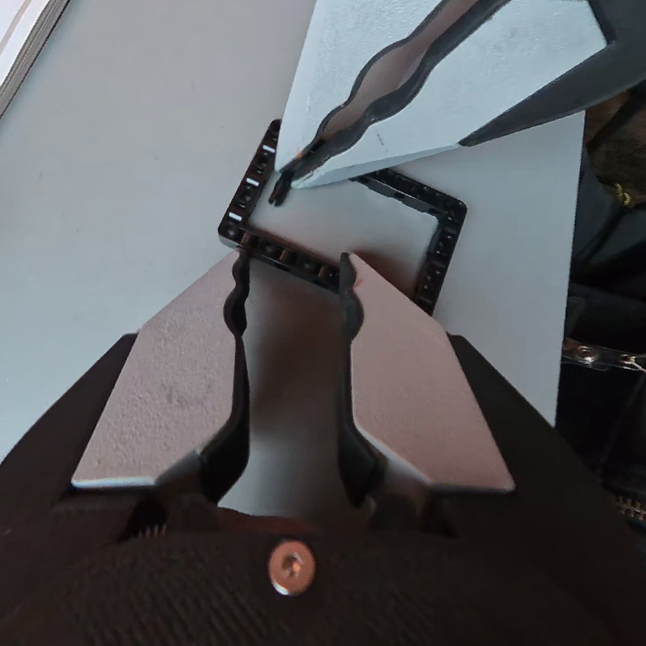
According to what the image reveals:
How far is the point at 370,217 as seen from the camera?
0.164 meters

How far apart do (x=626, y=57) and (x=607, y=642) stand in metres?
0.123

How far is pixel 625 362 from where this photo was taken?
0.193 meters

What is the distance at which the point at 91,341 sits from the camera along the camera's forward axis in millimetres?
138

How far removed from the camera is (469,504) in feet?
0.213

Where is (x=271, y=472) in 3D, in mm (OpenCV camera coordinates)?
(-19, 53, 145)

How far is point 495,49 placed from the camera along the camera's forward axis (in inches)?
4.05

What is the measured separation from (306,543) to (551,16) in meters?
0.127

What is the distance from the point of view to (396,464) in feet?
0.227

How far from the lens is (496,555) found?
5.9 cm

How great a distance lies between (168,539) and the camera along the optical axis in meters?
0.054

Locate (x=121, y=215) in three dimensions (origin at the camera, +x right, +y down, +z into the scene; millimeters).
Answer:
(-78, -42, 145)

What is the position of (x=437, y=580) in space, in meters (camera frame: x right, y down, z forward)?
(0.014, 0.031, 0.053)

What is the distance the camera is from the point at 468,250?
171 millimetres

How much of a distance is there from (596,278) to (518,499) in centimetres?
27.1
